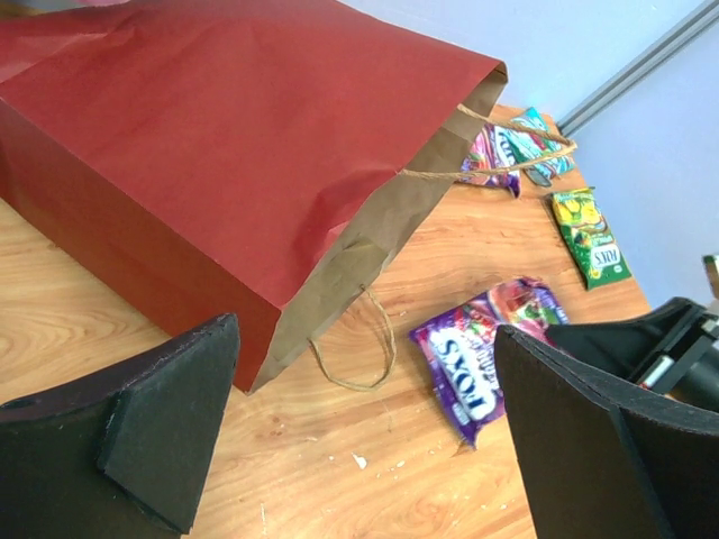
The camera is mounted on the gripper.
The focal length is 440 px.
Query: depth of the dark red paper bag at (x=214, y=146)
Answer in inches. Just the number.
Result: 10.2
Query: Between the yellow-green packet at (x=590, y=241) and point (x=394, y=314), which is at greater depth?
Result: yellow-green packet at (x=590, y=241)
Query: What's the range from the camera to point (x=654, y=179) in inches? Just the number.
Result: 30.7
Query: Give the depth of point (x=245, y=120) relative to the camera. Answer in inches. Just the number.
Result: 10.6
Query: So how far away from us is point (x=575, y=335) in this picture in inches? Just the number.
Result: 16.4
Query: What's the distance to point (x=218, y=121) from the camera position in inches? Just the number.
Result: 10.5
